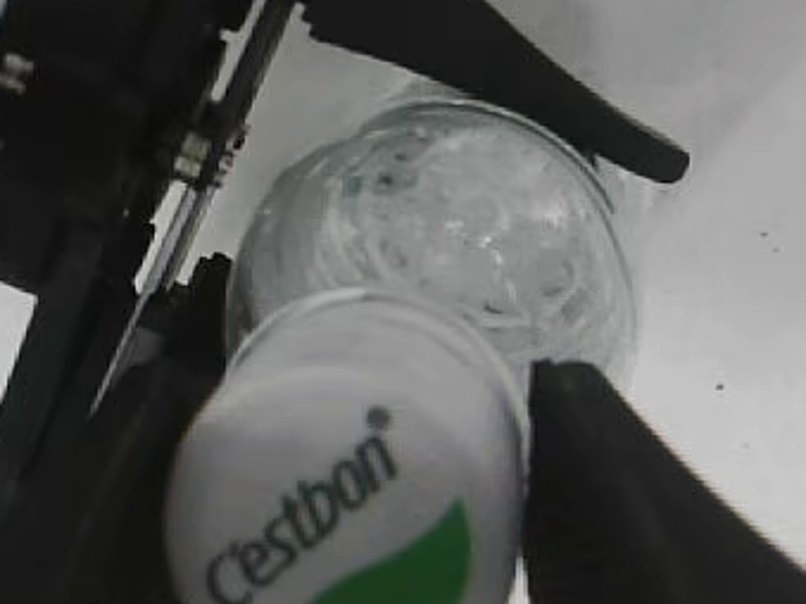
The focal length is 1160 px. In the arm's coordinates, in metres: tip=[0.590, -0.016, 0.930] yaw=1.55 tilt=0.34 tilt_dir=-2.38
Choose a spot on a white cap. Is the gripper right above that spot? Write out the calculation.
White cap: pixel (350, 479)
Spot straight below the gripper: (363, 453)
Gap right in the picture ≈ 0.006 m
Gap up in the picture ≈ 0.011 m (measured in the arm's xy plane; from this camera angle, the point appears below the landing spot)
Picture right, in the arm's axes = (cos(yaw), sin(yaw)) = (cos(1.55), sin(1.55)) = (0.021, 1.000)
Picture up, in the arm's axes = (-sin(yaw), cos(yaw)) = (-1.000, 0.021)
Move = gap right * picture right + gap up * picture up = 0.006 * (0.021, 1.000) + 0.011 * (-1.000, 0.021) = (-0.011, 0.006) m
New position = tip + move = (0.590, -0.016) + (-0.011, 0.006) = (0.579, -0.010) m
Distance to move = sqrt((-0.011)^2 + 0.006^2) = 0.013 m
Lined up (within 0.02 m)? 0.013 < 0.02, so yes
